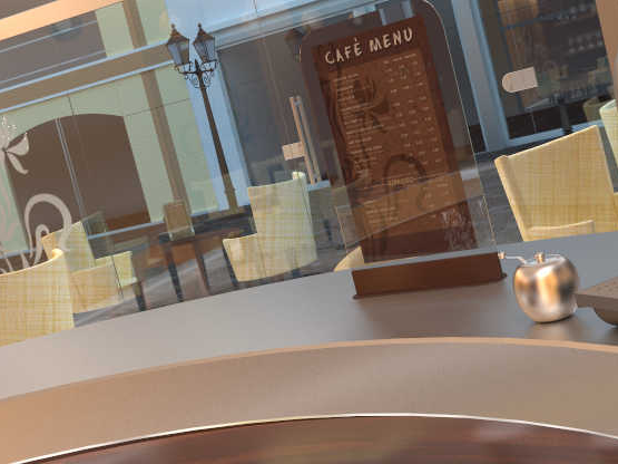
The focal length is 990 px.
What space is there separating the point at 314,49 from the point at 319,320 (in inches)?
16.1

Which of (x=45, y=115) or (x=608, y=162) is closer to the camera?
(x=608, y=162)

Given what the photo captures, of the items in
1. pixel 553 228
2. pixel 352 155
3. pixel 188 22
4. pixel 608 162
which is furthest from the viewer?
pixel 188 22

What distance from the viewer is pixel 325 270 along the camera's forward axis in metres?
6.77

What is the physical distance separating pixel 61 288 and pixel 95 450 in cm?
409

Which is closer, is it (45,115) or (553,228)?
(553,228)

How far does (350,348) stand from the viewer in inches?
49.6

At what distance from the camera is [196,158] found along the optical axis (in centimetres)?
698

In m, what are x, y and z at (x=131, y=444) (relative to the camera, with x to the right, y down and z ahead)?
(-0.29, 0.35, 1.65)

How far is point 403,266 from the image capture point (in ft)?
4.89

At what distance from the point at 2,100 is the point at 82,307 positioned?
167 cm

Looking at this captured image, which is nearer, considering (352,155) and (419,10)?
(419,10)

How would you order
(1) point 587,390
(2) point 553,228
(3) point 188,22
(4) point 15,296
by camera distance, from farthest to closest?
(3) point 188,22 > (4) point 15,296 > (2) point 553,228 > (1) point 587,390

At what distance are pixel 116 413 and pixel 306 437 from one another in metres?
0.30

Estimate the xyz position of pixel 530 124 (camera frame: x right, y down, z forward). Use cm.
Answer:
(137, -66, 602)

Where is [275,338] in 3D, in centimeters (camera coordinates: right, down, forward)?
(-5, 15, 139)

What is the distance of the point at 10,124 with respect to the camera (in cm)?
754

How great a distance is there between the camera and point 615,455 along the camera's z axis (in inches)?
48.8

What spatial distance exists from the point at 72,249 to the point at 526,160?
4033 mm

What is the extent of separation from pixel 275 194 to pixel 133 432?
5381 millimetres

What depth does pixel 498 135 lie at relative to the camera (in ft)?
20.1

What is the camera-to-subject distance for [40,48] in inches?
287

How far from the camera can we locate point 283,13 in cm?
650
